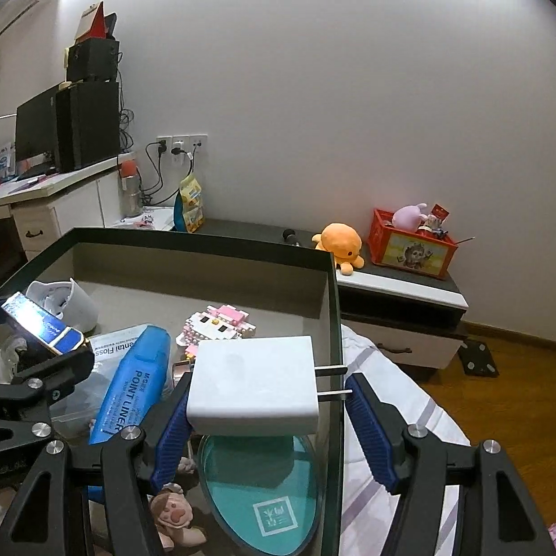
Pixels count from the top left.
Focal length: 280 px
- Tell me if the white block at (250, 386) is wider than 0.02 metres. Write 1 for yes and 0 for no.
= 1
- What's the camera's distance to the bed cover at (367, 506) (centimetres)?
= 12.0
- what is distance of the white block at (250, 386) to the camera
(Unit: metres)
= 0.100
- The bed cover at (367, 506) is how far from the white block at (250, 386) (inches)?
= 4.1
